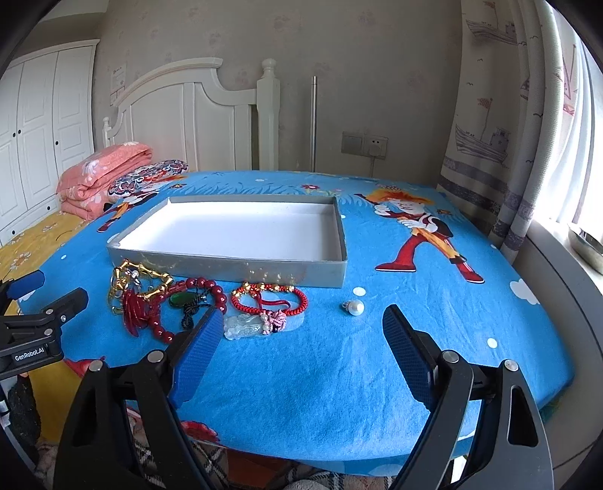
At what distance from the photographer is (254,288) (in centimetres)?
21.7

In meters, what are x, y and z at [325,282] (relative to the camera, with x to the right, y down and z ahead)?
(0.021, 0.031, 0.221)

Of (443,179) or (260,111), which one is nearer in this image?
(443,179)

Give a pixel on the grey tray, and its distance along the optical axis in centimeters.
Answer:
[230,265], 21.5 centimeters

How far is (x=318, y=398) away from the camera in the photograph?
0.13m

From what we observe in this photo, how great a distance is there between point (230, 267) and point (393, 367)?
17.0cm

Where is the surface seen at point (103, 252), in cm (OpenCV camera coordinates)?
(-31.3, 0.5, 26.5)

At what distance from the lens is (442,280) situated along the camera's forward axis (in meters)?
0.23

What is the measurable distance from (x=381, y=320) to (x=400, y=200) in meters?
0.34

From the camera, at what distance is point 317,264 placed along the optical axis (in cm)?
20.9

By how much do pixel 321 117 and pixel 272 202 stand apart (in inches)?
25.27

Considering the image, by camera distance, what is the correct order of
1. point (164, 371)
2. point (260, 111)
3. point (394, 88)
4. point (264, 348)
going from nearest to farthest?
point (164, 371), point (264, 348), point (394, 88), point (260, 111)

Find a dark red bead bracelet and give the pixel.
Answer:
(208, 286)

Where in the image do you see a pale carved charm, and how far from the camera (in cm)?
[243,326], 16.9 cm

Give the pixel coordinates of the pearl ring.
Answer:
(353, 307)

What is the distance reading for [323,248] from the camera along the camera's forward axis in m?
0.28

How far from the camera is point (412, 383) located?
7.2 cm

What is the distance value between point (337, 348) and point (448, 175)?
1.989 feet

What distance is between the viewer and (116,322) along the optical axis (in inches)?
6.52

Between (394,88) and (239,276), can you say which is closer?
(239,276)

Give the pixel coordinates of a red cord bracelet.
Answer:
[269,300]

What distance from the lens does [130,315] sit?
146 millimetres
